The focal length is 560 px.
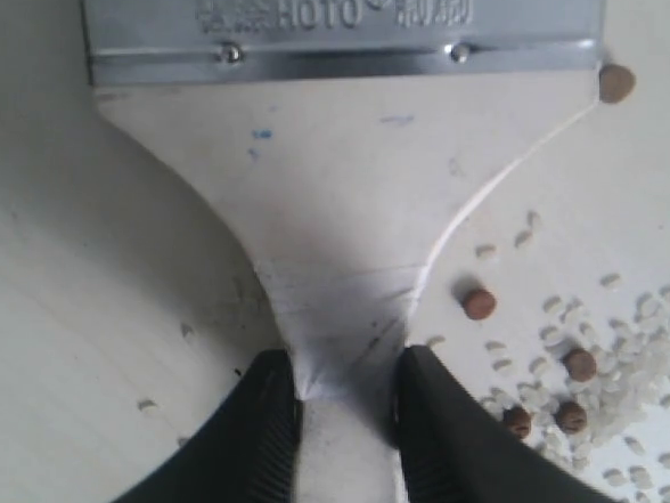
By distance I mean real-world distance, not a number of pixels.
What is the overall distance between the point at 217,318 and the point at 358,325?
4.1cm

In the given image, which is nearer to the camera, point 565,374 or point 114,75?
point 114,75

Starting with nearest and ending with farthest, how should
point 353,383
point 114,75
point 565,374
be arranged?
point 114,75 → point 353,383 → point 565,374

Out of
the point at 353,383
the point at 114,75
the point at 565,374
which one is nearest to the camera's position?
the point at 114,75

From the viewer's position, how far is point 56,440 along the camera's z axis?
140 mm

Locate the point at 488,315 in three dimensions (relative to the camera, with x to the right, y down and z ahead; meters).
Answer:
(0.035, 0.015, 0.131)

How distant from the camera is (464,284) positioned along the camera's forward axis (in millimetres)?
130

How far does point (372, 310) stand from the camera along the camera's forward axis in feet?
0.345

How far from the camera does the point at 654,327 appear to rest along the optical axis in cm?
13.5

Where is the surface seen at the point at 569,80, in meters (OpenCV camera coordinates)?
(0.038, -0.028, 0.091)

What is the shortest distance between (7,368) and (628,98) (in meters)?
0.152

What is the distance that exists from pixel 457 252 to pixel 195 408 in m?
0.073

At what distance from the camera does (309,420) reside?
0.114m

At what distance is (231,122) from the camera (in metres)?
0.092

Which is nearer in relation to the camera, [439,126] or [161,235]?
[439,126]

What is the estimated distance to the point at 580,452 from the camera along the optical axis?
5.68 inches

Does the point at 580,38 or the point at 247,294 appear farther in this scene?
the point at 247,294

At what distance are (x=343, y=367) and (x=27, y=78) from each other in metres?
0.087

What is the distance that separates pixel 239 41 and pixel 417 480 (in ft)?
0.263

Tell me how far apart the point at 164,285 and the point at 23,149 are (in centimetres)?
4.1

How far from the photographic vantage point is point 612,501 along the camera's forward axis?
0.067m

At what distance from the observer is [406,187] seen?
9.6 centimetres

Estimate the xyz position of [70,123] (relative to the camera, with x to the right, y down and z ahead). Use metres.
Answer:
(-0.055, -0.027, 0.118)
